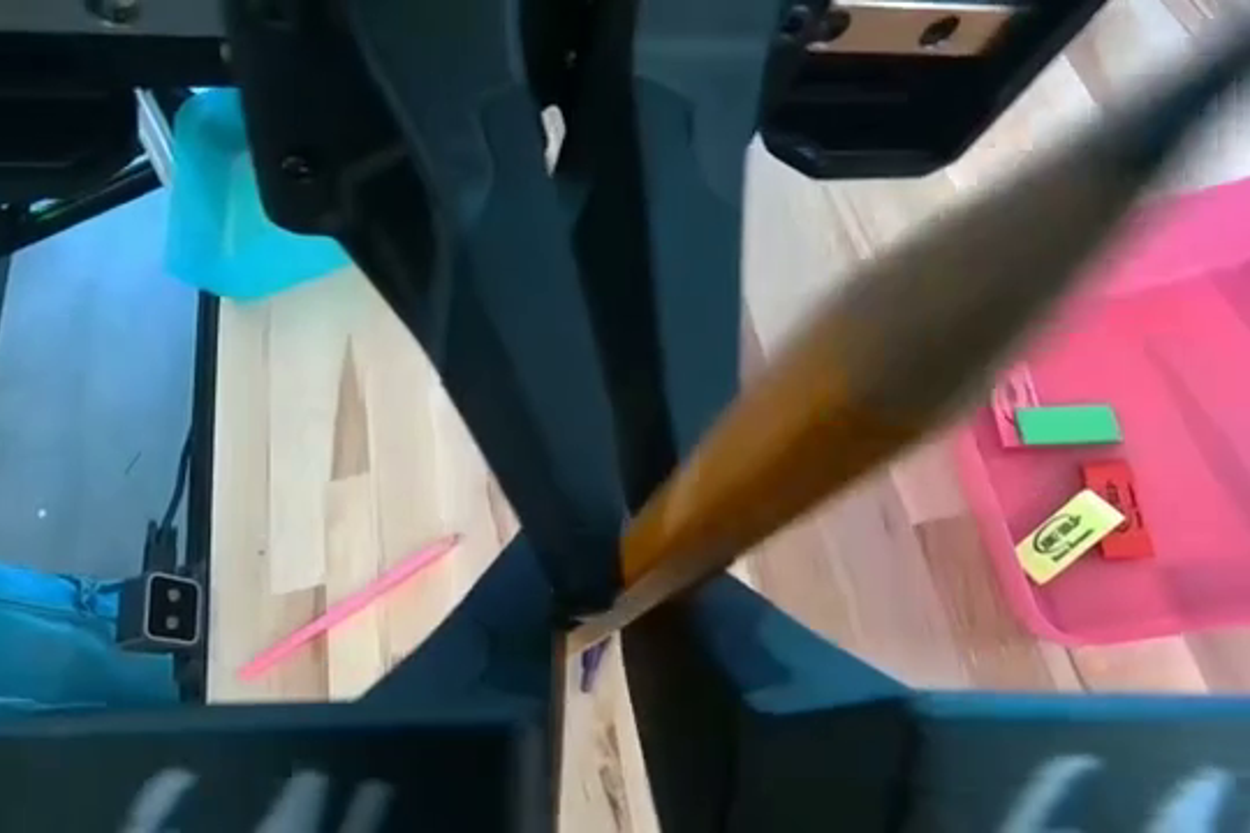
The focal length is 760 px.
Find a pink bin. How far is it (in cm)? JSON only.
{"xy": [1144, 350], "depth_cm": 38.8}
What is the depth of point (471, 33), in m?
0.083
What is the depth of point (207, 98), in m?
0.665
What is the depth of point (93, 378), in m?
2.053
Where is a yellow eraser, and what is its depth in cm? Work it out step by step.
Position in the image: (1086, 519)
Opposite edges: (1026, 568), (1106, 502)
Apparent size = √((1106 − 1026)² + (568 − 502)²) = 104 px
Actual size ≈ 4.8 cm
Distance = focal length × actual size ÷ apparent size = 760 × 4.8 ÷ 104 = 35.1 cm
